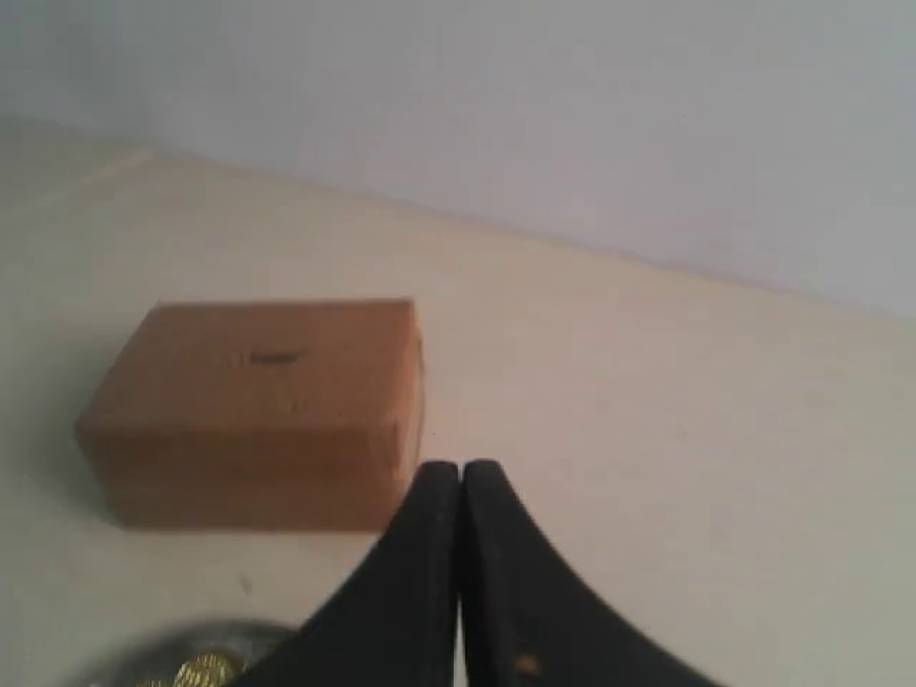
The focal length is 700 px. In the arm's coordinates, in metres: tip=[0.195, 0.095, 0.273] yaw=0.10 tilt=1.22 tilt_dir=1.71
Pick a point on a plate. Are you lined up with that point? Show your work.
Plate: pixel (215, 640)
Going straight down, the gripper lands: below the picture
Gap right in the picture ≈ -0.163 m
Gap up in the picture ≈ 0.116 m
Picture right, in the arm's axes = (cos(yaw), sin(yaw)) = (cos(0.10), sin(0.10)) = (0.995, 0.100)
Picture up, in the arm's axes = (-sin(yaw), cos(yaw)) = (-0.100, 0.995)
Move = gap right × picture right + gap up × picture up = -0.163 × (0.995, 0.100) + 0.116 × (-0.100, 0.995) = (-0.174, 0.099) m
Target = tip + move = (0.195, 0.095) + (-0.174, 0.099) = (0.021, 0.194) m
Distance to move = √((-0.174)² + 0.099²) = 0.200 m
Lined up (within 0.02 m)? 0.200 ≥ 0.02, so no
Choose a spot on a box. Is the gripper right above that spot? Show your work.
Box: pixel (259, 410)
Going straight down, the gripper lands: below the picture
Gap right in the picture ≈ -0.136 m
Gap up in the picture ≈ 0.211 m
Picture right, in the arm's axes = (cos(yaw), sin(yaw)) = (cos(0.10), sin(0.10)) = (0.995, 0.100)
Picture up, in the arm's axes = (-sin(yaw), cos(yaw)) = (-0.100, 0.995)
Move = gap right × picture right + gap up × picture up = -0.136 × (0.995, 0.100) + 0.211 × (-0.100, 0.995) = (-0.156, 0.196) m
Target = tip + move = (0.195, 0.095) + (-0.156, 0.196) = (0.039, 0.291) m
Distance to move = √((-0.156)² + 0.196²) = 0.251 m
Lined up (within 0.02 m)? 0.251 ≥ 0.02, so no
